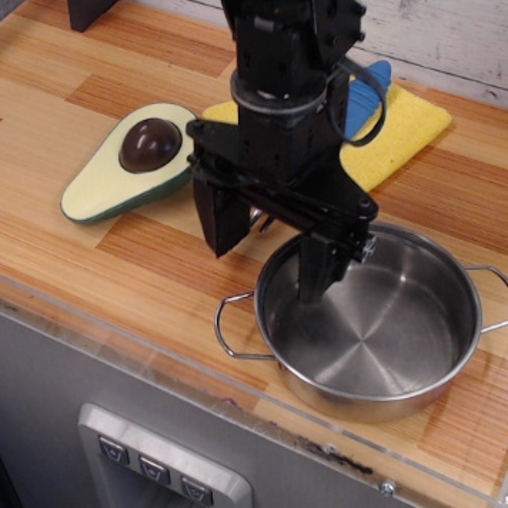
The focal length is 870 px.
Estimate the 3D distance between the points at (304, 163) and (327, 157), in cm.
1.9
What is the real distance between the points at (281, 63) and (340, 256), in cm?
9.1
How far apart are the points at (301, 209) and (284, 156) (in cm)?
3.8
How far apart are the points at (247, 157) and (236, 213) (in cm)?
5.9
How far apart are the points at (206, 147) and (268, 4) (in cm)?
8.8
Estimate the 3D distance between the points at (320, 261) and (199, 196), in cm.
7.0
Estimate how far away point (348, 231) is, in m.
0.370
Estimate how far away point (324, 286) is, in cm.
38.7
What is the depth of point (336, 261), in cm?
37.3
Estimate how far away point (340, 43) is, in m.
0.339
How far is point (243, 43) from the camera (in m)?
0.336
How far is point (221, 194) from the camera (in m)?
0.406
